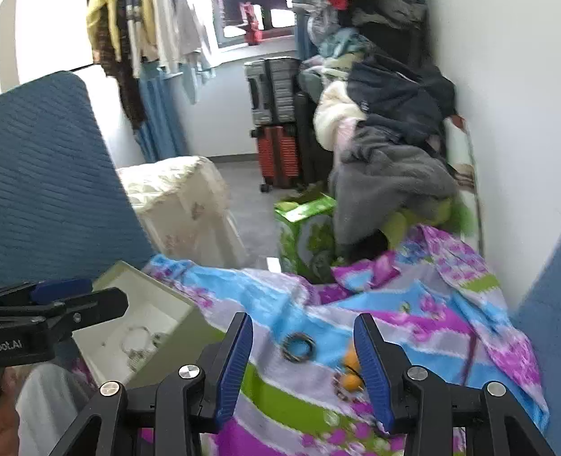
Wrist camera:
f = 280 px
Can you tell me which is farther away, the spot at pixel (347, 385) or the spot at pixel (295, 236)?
the spot at pixel (295, 236)
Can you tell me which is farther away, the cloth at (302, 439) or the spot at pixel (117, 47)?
the spot at pixel (117, 47)
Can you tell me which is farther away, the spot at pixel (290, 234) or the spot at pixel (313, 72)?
the spot at pixel (313, 72)
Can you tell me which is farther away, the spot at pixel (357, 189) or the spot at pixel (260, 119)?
the spot at pixel (260, 119)
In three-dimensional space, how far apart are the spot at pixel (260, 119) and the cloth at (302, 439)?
1573 millimeters
